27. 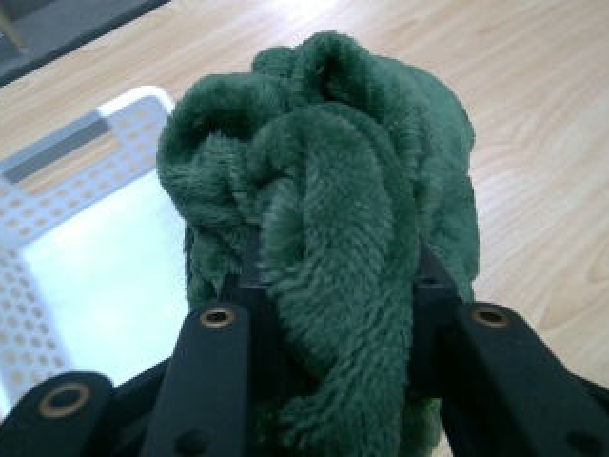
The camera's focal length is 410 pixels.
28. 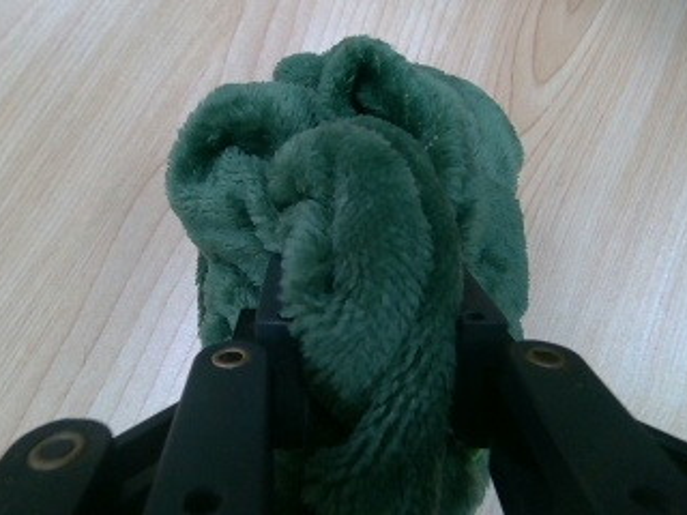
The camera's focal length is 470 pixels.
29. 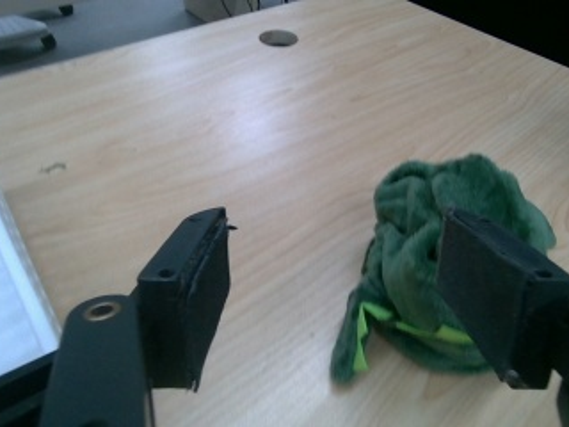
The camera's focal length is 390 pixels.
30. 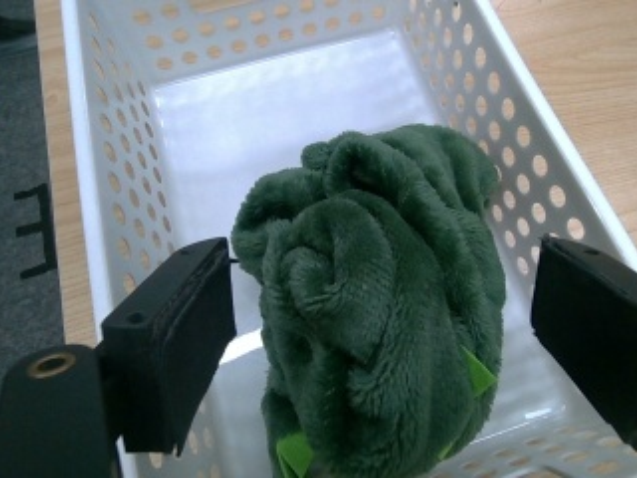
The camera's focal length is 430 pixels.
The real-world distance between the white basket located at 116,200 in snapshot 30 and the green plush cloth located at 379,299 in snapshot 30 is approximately 11cm.
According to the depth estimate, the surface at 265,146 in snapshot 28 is 9cm from the camera.
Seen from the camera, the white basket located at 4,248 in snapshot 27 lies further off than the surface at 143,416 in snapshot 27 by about 24cm.
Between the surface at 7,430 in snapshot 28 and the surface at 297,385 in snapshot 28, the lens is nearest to the surface at 297,385 in snapshot 28.
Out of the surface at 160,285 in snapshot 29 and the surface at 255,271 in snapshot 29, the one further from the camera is the surface at 255,271 in snapshot 29.
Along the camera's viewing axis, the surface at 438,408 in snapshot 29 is 20cm out.
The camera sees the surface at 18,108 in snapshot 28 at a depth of 19cm.
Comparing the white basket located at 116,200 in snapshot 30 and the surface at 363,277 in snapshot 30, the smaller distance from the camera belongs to the surface at 363,277 in snapshot 30.
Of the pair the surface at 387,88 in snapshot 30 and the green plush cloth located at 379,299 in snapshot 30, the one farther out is the surface at 387,88 in snapshot 30.
